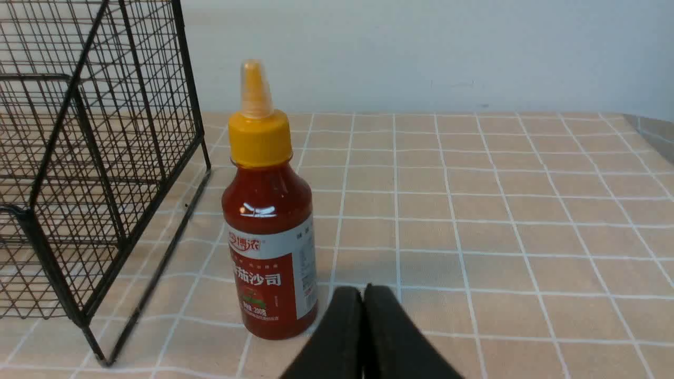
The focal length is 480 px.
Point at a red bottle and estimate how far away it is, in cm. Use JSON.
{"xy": [271, 237], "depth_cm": 26.7}
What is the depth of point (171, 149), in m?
0.512
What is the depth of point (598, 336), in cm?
33.2
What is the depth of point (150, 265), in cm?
38.8
